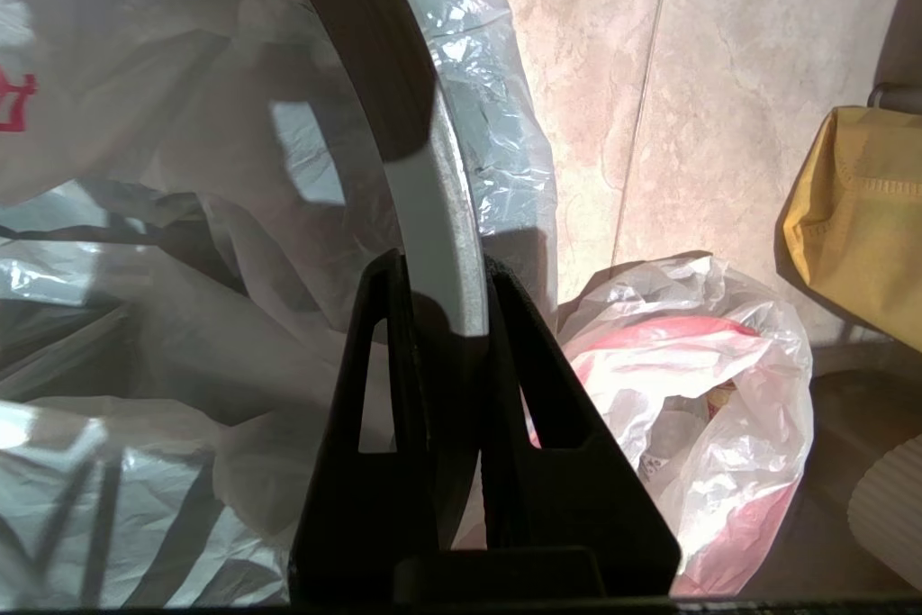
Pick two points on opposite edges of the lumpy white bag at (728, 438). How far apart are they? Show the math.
True size ≈ 21.4 cm
Endpoints: (647, 261), (775, 538)
Size in the image = √((775 − 647)² + (538 − 261)²) = 305 px
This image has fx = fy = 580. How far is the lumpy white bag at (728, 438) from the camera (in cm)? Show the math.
Distance = focal length × true size / size in the image = 580 × 21.4 / 305 = 40.7 cm
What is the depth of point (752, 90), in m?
0.451
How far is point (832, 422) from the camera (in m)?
0.539
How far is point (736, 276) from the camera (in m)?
0.470
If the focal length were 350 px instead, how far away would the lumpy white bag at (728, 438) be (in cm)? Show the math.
Distance = focal length × true size / size in the image = 350 × 21.4 / 305 = 24.6 cm
